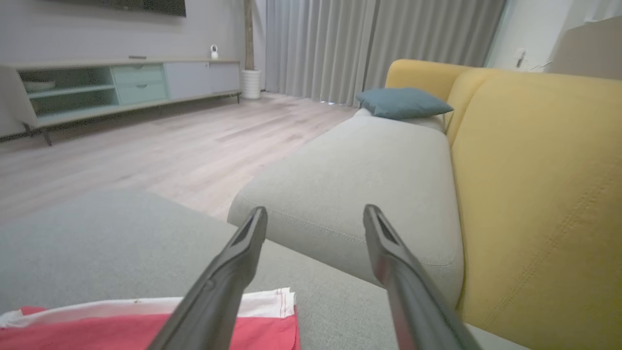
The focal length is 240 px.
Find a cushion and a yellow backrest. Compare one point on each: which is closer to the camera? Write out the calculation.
Cushion: pixel (376, 162), depth ≈ 76.8 cm
Yellow backrest: pixel (536, 148), depth ≈ 38.6 cm
Depths: 38.6 < 76.8
Closer to the camera: yellow backrest
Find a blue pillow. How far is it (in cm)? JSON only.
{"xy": [394, 103], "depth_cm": 142.1}
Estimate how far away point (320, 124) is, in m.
2.51
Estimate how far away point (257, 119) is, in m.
2.47
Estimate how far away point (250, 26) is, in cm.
298.5
